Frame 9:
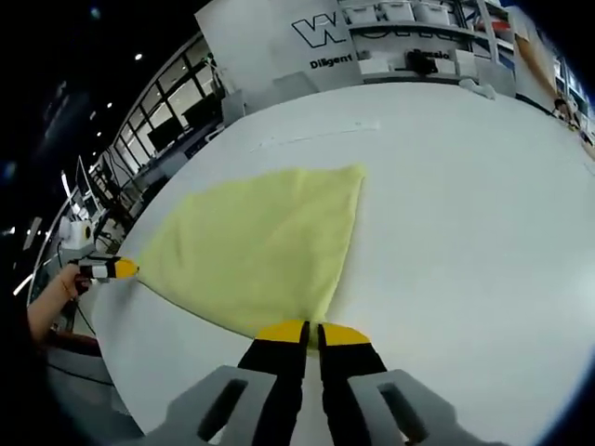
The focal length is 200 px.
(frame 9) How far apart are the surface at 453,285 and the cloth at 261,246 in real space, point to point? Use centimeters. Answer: 17.2 cm
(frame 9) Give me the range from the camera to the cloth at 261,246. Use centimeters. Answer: 18.7 cm
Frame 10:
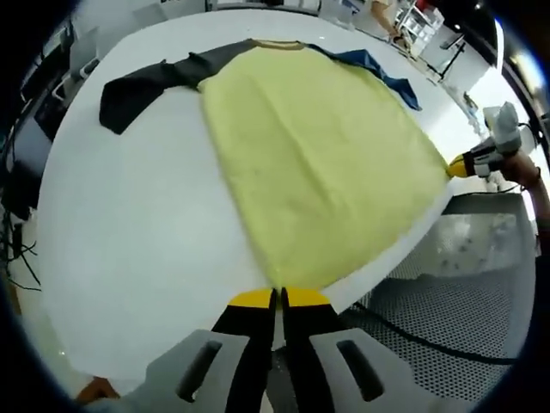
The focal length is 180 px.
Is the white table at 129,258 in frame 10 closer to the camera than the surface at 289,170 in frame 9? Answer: yes
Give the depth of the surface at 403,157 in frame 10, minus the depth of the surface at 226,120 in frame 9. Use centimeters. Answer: -157.2 cm
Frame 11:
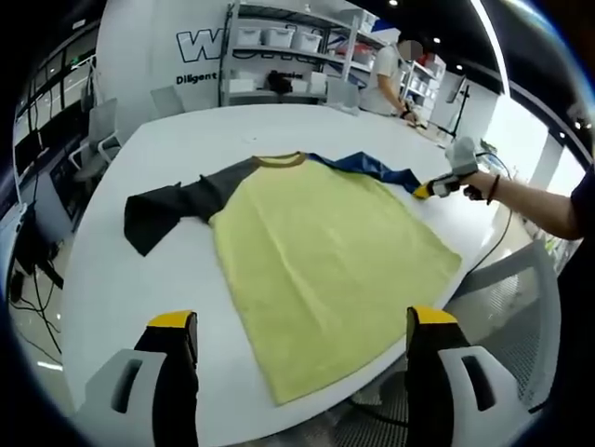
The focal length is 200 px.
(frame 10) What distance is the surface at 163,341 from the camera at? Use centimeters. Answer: 9.0 cm
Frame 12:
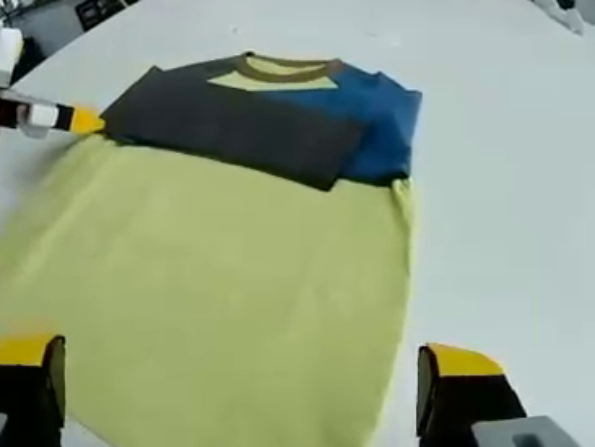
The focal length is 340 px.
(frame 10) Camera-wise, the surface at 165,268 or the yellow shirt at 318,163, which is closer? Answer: the surface at 165,268
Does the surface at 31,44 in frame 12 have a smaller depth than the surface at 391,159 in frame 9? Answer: no
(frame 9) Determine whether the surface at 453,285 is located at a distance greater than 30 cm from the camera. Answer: no
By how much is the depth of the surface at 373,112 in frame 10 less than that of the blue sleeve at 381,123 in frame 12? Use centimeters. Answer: 7.3 cm
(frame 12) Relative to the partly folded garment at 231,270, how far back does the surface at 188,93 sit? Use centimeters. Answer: 14.2 cm
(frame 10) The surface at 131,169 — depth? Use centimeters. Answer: 13.2 cm
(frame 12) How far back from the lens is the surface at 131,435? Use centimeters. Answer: 15.6 cm
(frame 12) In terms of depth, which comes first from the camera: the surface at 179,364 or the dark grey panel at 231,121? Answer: the surface at 179,364
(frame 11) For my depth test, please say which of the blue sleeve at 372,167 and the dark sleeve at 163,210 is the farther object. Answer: the blue sleeve
